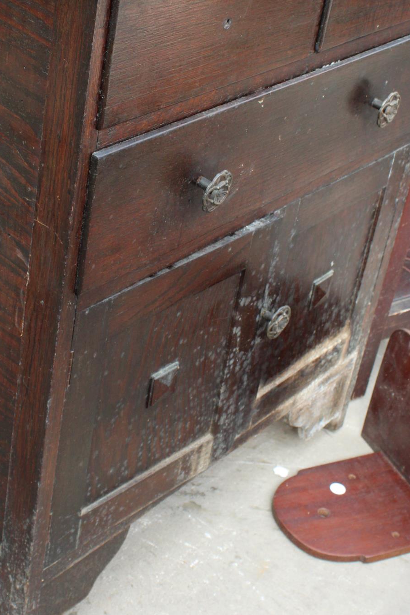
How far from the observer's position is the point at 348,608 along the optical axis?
167cm

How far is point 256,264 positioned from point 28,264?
15.7 inches

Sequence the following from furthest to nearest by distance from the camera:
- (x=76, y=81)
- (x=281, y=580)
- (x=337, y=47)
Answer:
(x=281, y=580), (x=337, y=47), (x=76, y=81)

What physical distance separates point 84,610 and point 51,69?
0.89 metres

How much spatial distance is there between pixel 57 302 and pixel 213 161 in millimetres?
258

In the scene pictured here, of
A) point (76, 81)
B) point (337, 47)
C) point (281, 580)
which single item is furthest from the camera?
point (281, 580)

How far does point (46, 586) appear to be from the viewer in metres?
1.39

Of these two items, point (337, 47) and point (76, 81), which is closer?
point (76, 81)

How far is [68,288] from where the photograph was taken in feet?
3.65

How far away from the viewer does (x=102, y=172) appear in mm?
1052

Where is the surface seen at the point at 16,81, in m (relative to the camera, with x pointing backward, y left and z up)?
(-1.07, 0.20, 0.24)

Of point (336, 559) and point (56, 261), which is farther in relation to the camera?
point (336, 559)

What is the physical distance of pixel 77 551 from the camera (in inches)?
55.6

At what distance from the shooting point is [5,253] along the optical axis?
3.87 feet

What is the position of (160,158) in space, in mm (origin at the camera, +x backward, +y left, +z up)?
(-1125, 49, 163)

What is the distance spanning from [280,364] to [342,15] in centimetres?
60

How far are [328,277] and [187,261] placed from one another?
0.45 metres

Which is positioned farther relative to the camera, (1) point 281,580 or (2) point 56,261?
(1) point 281,580

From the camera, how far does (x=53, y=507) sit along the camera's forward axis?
1.31 metres

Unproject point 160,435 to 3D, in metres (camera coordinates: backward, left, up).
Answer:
(-1.47, 0.06, -0.18)

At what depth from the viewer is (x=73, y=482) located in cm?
132

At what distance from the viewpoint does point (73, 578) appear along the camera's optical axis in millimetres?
1443

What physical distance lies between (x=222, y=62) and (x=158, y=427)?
1.78ft
